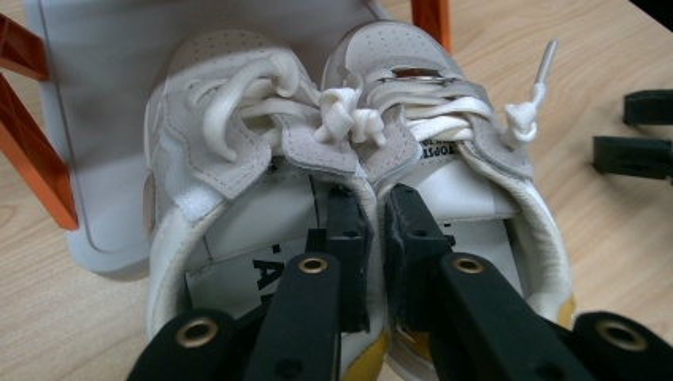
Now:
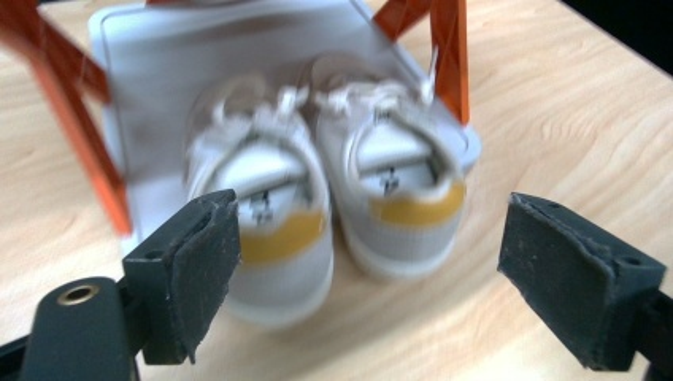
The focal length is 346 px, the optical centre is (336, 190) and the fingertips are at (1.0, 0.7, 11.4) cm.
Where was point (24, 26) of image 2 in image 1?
out of view
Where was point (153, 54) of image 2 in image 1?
[97, 18]
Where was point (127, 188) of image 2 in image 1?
[72, 175]
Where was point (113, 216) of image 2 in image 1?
[54, 211]
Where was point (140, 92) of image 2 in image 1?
[85, 64]
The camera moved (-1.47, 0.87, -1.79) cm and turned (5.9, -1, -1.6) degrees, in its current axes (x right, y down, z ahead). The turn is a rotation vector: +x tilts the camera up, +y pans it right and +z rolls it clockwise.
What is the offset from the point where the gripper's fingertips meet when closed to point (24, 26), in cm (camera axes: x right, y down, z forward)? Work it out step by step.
Same point in image 1: out of view, so can't triangulate
Depth by eye ≈ 15.6 cm
Right of the camera ≈ -14.2 cm
Down from the camera ≈ -7.5 cm
Offset = (right, down, depth) − fingertips = (-14.2, -7.5, 15.6) − (1.0, 0.7, 11.4) = (-15.2, -8.2, 4.2) cm
If I closed now, would that point be between the fingertips? no
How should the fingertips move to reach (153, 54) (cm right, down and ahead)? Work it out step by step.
Same point in image 1: (97, 18)
Lens distortion: small
Corrected for the turn = (97, 18) rotated by (-5.9, 1, 1.6) degrees = (120, 56)
Parallax in x = 120 − 153 = -33 px
Pixels from centre = 120 − 336 = -216 px
Depth = (focal length × move right − pixels from centre × move ahead) / parallax = (346 × (-1.47) − (-216) × (-1.79)) / (-33) = (-508.62 − 386.64) / (-33) = -895.26 / (-33) = 27.1 cm
Right of the camera ≈ -14.5 cm
Down from the camera ≈ -10.8 cm
Offset = (right, down, depth) − fingertips = (-14.5, -10.8, 27.1) − (1.0, 0.7, 11.4) = (-15.5, -11.5, 15.7) cm
If I closed now, would that point be between the fingertips? no
